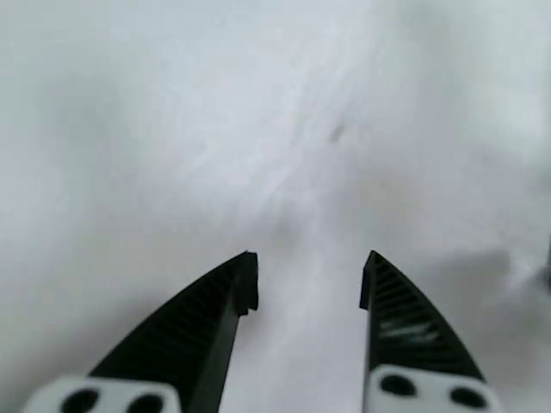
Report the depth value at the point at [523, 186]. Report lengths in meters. The camera is separated from the point at [523, 186] by 0.184 m.
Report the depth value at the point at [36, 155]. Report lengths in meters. The camera is separated from the point at [36, 155] by 0.187 m.
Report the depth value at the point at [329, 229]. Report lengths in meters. The camera is separated from the point at [329, 229] by 0.175 m.
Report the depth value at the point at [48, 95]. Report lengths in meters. The camera is separated from the point at [48, 95] by 0.199 m.
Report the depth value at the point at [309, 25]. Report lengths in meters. The camera is separated from the point at [309, 25] by 0.217 m.
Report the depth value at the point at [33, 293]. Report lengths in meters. The camera is separated from the point at [33, 293] by 0.163 m.
